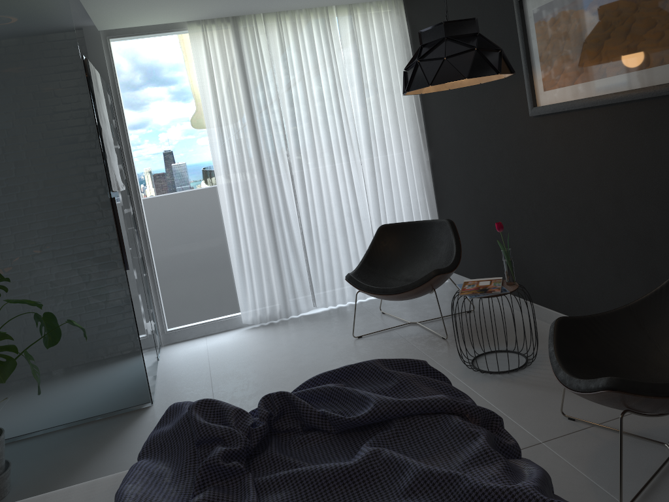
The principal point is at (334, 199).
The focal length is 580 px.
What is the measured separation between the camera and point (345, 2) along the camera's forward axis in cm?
466

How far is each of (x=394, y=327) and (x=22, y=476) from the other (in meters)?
2.39

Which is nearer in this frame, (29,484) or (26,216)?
(29,484)

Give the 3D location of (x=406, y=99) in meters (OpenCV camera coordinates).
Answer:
(0.62, -0.86, 4.96)

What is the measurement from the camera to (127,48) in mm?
4522

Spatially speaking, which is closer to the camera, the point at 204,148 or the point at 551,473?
the point at 551,473

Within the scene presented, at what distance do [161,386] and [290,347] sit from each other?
90 cm

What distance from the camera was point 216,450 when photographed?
5.03 feet

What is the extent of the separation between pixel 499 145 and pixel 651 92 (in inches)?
55.2

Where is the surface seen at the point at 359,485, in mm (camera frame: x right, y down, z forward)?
(61, 689, 1392)

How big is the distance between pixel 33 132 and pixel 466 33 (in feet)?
7.99

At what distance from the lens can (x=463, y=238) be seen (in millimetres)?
4713

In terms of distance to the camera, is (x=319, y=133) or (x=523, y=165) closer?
(x=523, y=165)

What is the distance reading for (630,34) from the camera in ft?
8.68

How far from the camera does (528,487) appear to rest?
1.21 meters

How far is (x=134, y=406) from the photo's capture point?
345cm

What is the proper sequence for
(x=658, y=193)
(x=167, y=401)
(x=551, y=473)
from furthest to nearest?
(x=167, y=401), (x=658, y=193), (x=551, y=473)

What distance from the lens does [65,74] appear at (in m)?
3.27

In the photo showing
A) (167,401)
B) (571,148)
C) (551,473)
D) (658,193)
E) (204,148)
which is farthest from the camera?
(204,148)

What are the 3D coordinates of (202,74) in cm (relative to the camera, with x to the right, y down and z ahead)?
(-104, -99, 455)

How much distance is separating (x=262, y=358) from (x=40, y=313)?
1436 millimetres

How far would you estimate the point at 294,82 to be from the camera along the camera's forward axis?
4.73 m

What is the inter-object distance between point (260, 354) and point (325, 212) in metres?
1.35
